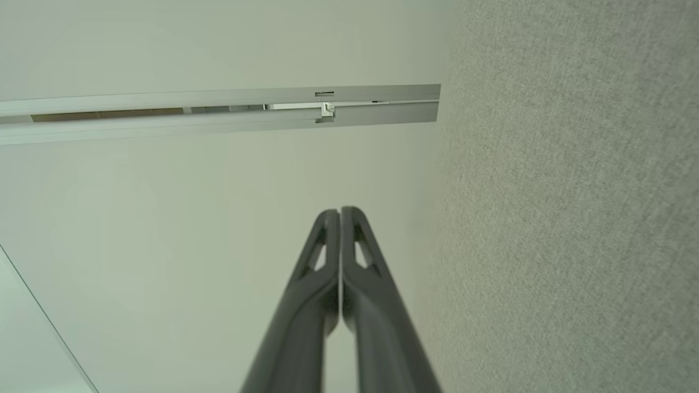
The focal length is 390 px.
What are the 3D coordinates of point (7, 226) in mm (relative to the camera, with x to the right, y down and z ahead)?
(-725, 65, 761)

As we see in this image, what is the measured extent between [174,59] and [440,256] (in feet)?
1.803

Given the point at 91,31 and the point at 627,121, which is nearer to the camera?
the point at 627,121

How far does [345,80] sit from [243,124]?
0.207 metres

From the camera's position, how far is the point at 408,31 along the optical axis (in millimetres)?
664

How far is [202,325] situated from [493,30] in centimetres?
98.0

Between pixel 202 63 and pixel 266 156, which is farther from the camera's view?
pixel 266 156

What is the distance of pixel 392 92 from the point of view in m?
0.721

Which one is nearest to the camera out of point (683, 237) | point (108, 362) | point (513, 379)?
point (683, 237)

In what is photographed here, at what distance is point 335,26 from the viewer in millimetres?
646

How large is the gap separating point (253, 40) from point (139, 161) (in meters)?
0.322

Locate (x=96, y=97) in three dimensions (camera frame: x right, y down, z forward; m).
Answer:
(-0.443, -0.173, 0.641)

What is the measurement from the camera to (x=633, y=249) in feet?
0.542

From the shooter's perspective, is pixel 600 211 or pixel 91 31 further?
pixel 91 31

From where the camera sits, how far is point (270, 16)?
62.5 centimetres

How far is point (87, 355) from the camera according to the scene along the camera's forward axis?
101.5cm

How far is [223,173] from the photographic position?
2.503 feet

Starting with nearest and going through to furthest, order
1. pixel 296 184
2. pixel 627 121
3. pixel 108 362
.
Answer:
pixel 627 121, pixel 296 184, pixel 108 362

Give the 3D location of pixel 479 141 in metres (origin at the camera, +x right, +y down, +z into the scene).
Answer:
(0.100, -0.043, 0.303)

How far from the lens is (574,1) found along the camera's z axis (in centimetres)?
19.1

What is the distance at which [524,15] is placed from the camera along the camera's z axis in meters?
0.235

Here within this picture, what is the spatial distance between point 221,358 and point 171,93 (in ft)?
2.509

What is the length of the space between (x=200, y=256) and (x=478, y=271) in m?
0.717
